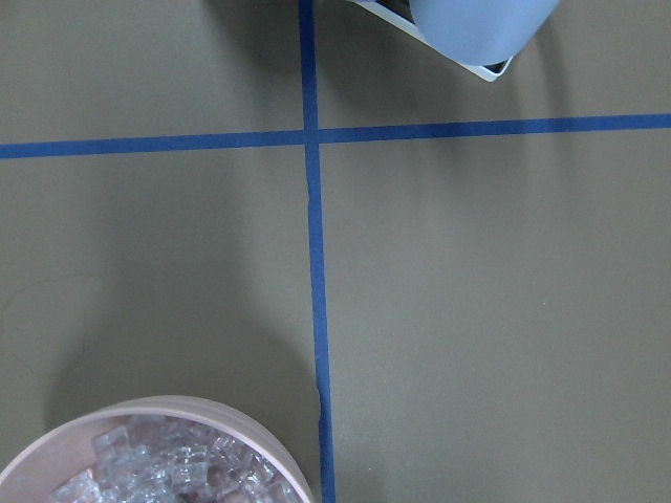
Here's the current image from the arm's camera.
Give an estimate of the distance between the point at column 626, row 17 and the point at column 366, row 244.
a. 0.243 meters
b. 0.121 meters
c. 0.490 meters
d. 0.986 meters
a.
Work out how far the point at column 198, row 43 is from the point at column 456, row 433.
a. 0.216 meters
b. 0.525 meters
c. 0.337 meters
c.
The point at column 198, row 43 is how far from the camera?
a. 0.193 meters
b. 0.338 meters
b.
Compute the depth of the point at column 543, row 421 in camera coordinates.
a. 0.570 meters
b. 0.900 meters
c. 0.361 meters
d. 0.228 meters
c.
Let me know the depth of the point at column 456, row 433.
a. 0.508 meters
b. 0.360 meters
b.
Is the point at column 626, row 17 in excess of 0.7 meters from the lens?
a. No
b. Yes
a.
